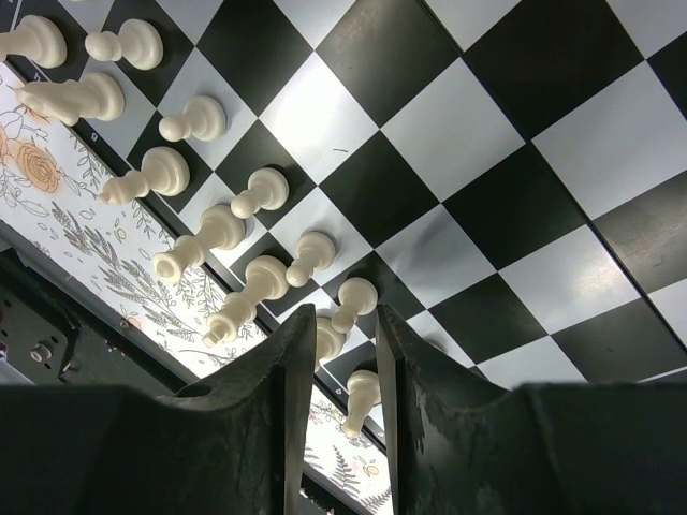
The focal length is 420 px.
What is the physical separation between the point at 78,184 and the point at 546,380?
243 mm

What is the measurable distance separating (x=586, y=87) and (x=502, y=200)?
0.038m

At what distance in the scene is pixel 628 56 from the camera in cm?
10.5

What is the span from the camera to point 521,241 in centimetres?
13.8

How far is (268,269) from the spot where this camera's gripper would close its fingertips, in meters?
0.041

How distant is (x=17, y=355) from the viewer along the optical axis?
1.078ft

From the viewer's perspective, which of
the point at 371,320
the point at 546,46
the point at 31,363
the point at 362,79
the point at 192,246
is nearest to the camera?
the point at 546,46

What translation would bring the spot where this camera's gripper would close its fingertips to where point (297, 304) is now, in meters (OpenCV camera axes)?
(-0.020, -0.001, 0.036)

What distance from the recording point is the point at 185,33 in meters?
0.142

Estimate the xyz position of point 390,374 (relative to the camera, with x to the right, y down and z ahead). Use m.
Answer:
(0.010, 0.027, 0.100)

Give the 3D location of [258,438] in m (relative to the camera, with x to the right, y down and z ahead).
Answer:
(-0.013, 0.025, 0.060)

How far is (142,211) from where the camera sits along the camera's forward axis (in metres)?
0.214

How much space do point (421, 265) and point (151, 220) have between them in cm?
14.3

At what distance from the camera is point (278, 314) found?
0.193 m

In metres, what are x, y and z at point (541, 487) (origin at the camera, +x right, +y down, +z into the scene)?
(0.014, 0.016, 0.029)

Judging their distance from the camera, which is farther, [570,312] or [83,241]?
[83,241]

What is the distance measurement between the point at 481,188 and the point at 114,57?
126 mm

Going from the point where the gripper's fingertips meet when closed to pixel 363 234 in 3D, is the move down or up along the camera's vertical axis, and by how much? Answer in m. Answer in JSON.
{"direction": "up", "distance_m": 0.030}

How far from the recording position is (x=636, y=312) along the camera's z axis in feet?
0.446

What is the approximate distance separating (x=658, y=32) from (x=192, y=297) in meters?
0.222

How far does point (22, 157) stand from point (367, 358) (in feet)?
0.703

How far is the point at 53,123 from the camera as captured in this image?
206 millimetres

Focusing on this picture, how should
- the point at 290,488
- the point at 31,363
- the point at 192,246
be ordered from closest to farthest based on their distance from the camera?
the point at 290,488
the point at 192,246
the point at 31,363

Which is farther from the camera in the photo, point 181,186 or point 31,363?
point 31,363

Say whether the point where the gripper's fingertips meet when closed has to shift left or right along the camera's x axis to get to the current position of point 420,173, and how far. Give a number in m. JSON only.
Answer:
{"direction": "right", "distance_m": 0.026}

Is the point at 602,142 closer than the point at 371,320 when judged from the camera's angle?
Yes

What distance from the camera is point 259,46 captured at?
136mm
